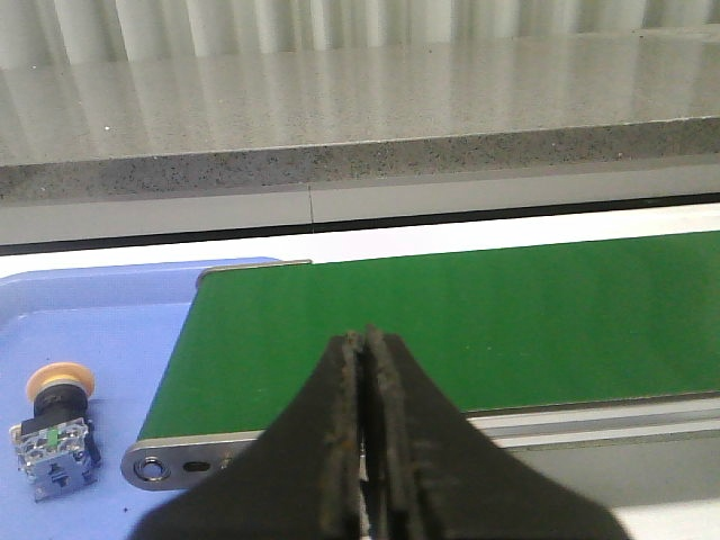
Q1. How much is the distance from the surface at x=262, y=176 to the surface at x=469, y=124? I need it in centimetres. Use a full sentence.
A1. Taking depth into account, the surface at x=262, y=176 and the surface at x=469, y=124 are 21.6 cm apart.

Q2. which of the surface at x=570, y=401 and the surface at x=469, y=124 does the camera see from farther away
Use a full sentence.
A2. Given the surface at x=570, y=401 and the surface at x=469, y=124, the farther one from the lens is the surface at x=469, y=124.

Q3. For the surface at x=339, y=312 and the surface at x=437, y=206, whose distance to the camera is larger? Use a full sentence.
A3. Of the surface at x=339, y=312 and the surface at x=437, y=206, the one with the larger depth is the surface at x=437, y=206.

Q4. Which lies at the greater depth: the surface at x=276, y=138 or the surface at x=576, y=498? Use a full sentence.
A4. In terms of distance to the camera, between the surface at x=276, y=138 and the surface at x=576, y=498 the larger belongs to the surface at x=276, y=138.

